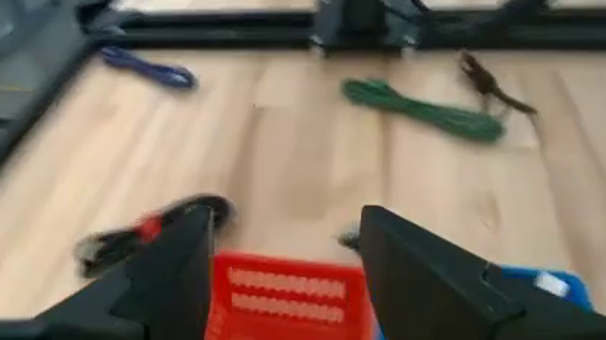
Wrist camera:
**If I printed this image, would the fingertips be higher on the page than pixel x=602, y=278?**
Yes.

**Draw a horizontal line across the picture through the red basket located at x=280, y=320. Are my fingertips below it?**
No.

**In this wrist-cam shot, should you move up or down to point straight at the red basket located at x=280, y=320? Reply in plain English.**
To line up on the red basket located at x=280, y=320, the camera view shows the gripper should go down.

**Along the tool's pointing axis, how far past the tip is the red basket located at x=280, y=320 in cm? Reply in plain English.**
Looking down the gripper's axis, the fingertips are behind the red basket located at x=280, y=320 by 17.8 cm.

